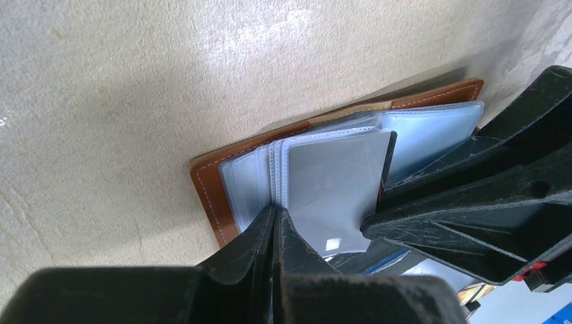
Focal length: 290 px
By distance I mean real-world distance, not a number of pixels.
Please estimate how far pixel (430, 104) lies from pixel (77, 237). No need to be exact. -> 18 cm.
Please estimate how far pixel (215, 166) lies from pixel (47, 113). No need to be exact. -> 6 cm.
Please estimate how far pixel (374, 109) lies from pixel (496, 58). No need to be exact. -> 9 cm.
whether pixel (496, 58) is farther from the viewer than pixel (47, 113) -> Yes.
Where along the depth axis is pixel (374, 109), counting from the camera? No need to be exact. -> 15 cm.
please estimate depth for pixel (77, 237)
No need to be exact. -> 12 cm.
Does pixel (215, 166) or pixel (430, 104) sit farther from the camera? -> Pixel (430, 104).
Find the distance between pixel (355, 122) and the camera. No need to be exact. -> 13 cm.
